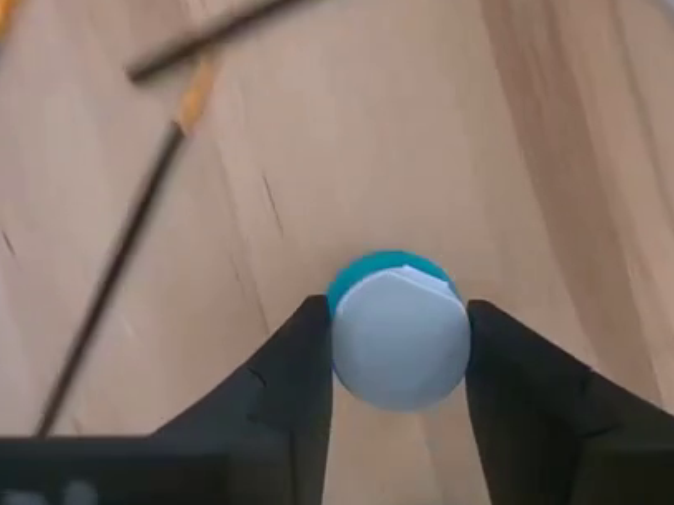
Q: How much extra distance from the camera does point 133,226 have compared with the teal bottle located at 398,331? I need it in centimeters.
A: Approximately 10.8 cm
Q: How much more remote from the camera is point 25,350 than point 479,348? I need it in centimeters.
A: Approximately 11.5 cm
Q: Find the depth of point 640,194. I need it in centimeters.
A: Approximately 20.3 cm
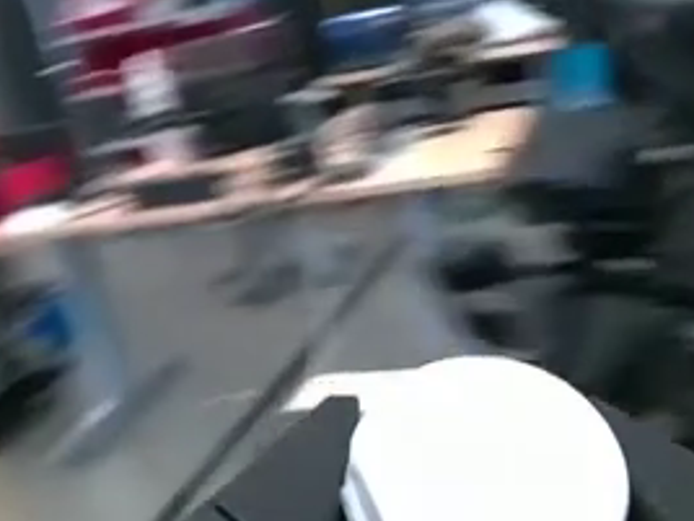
Q: How much extra distance from the camera does point 133,187 have compared with the white cap located at 477,509? I need it in centimeters.
A: Approximately 238.9 cm
Q: How much more remote from the camera is point 63,390 than point 415,517? I need it in centimeters.
A: Approximately 322.8 cm
Q: Find the depth of point 488,473. I need it in centimeters.
A: Approximately 8.0 cm
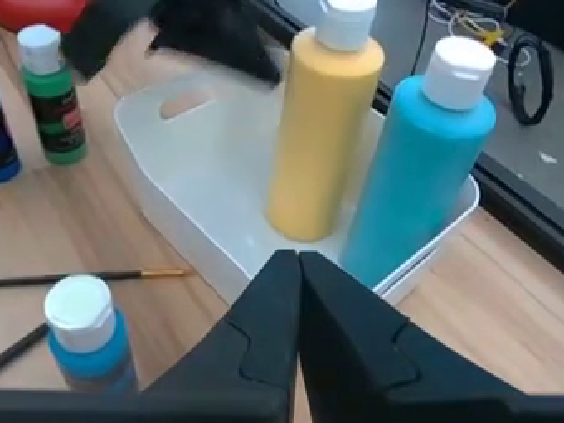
Q: How much extra distance from the camera does point 563,50 have compared with the light-blue bottle located at 427,163? I need it in centimeters.
A: Approximately 198.7 cm
Q: How much more remote from the camera is point 43,226 than the yellow bottle located at 319,116? I need it in centimeters.
A: Approximately 6.6 cm
Q: Find the depth of point 508,369. I need it in centimeters.
A: Approximately 32.7 cm
